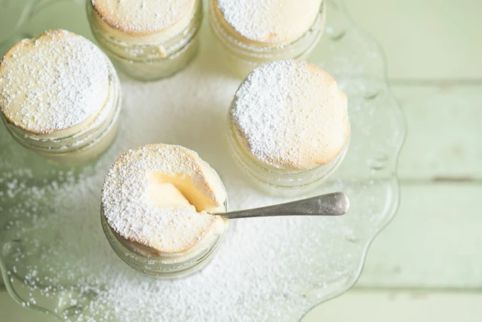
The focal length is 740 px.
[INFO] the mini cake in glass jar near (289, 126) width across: 76 mm
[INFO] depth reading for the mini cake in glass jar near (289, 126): 460 mm
